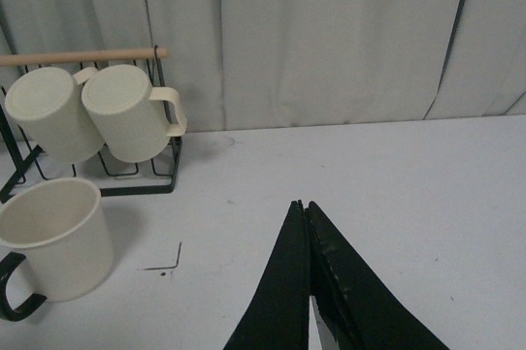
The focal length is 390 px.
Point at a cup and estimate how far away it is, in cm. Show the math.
Location: (52, 228)
Edges: (31, 188), (56, 300)
Size in pixels = √((56 - 31)² + (300 - 188)²) = 115 px
True size ≈ 11.3 cm
Depth = focal length × true size / size in pixels = 390 × 11.3 / 115 = 38.3 cm
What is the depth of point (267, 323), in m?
0.06
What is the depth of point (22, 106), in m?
0.41
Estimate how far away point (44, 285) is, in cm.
35.2
